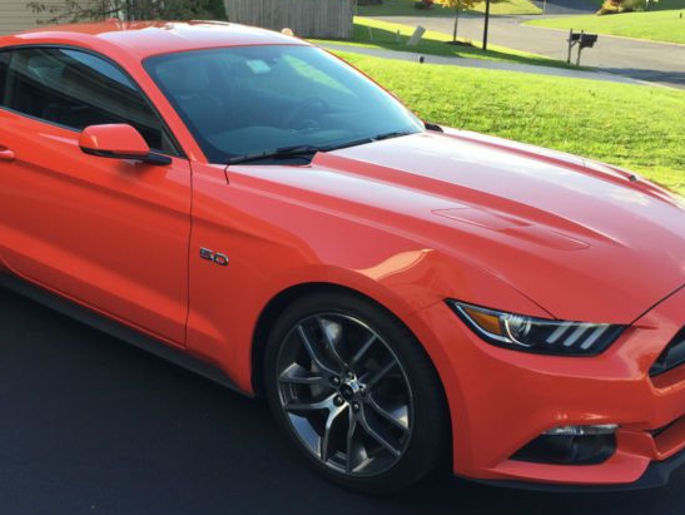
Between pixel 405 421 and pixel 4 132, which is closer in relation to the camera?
pixel 405 421

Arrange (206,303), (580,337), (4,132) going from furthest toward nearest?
(4,132) → (206,303) → (580,337)

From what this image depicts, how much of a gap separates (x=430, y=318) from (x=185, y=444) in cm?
135

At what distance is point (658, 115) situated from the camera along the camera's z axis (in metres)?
16.5

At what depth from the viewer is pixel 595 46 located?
40.7 meters

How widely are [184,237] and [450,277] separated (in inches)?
47.6

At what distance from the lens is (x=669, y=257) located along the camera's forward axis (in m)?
3.09

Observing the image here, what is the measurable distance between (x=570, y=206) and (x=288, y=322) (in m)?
1.21

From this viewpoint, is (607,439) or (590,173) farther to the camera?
(590,173)

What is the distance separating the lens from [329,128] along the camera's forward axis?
4.04 m

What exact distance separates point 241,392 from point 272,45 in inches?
76.5

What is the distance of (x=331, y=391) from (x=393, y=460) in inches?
13.9

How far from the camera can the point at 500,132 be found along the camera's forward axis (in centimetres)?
1470

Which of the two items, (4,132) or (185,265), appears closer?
(185,265)

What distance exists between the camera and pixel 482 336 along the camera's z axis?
9.04 ft

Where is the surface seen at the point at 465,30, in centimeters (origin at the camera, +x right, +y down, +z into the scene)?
(709, -1315, 4838)

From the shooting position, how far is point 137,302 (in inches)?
146

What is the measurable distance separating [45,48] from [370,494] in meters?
2.79

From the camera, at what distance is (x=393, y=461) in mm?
3051

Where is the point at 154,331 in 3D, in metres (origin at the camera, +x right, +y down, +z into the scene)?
(-0.84, 0.33, 3.68)

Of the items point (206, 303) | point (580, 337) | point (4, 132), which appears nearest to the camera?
point (580, 337)

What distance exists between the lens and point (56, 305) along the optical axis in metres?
4.14

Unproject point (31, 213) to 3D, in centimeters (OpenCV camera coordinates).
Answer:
(-156, -22, 407)
